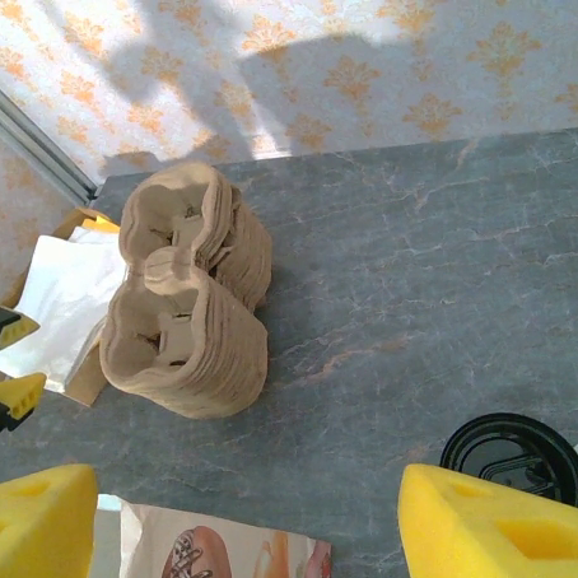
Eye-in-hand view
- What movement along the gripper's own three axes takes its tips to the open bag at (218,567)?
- Left 0.014 m, down 0.146 m, forward 0.089 m
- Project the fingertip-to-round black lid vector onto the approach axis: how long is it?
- 0.194 m
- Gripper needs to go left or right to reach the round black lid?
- Right
